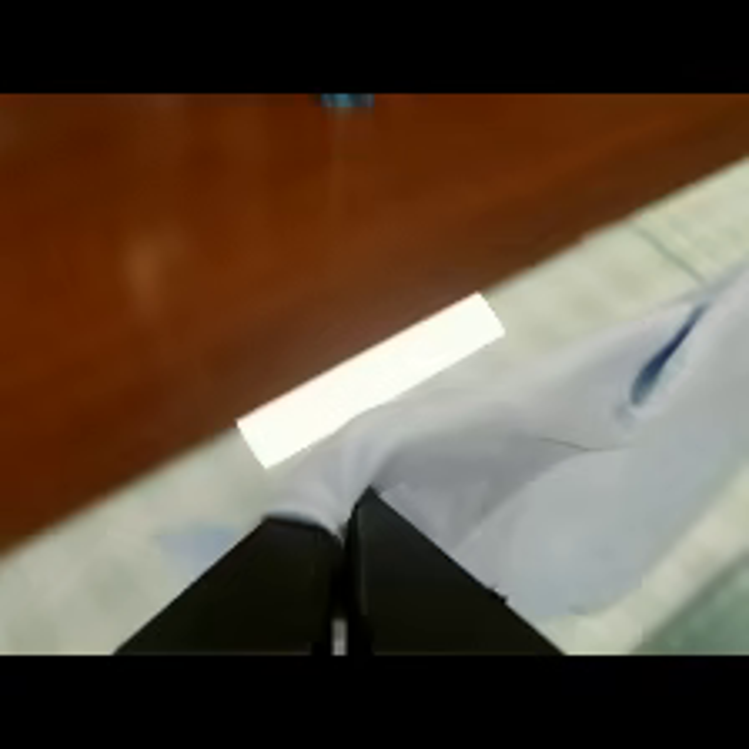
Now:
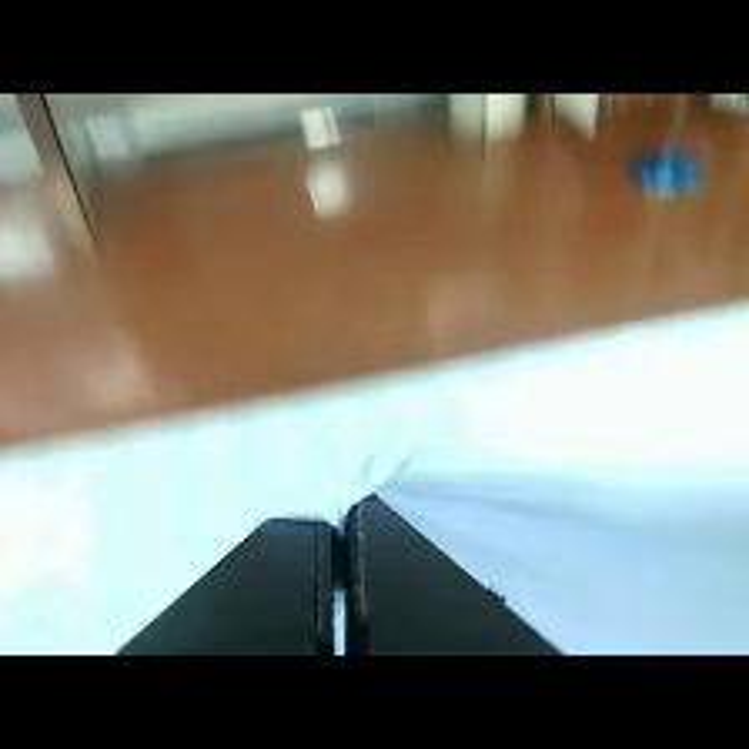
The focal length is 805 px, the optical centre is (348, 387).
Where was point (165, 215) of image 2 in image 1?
out of view
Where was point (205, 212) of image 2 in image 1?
out of view
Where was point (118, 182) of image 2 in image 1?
out of view
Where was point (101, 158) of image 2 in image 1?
out of view
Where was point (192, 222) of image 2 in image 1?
out of view
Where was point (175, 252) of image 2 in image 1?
out of view
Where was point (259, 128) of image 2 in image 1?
out of view
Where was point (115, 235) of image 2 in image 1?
out of view
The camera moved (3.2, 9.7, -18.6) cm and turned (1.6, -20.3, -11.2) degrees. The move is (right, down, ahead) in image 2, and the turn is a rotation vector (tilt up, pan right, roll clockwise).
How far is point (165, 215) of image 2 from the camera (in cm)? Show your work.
Match in image 1: out of view, so can't triangulate
Estimated depth: about 125.9 cm
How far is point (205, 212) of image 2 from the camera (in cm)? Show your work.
Match in image 1: out of view, so can't triangulate
Estimated depth: about 126.0 cm
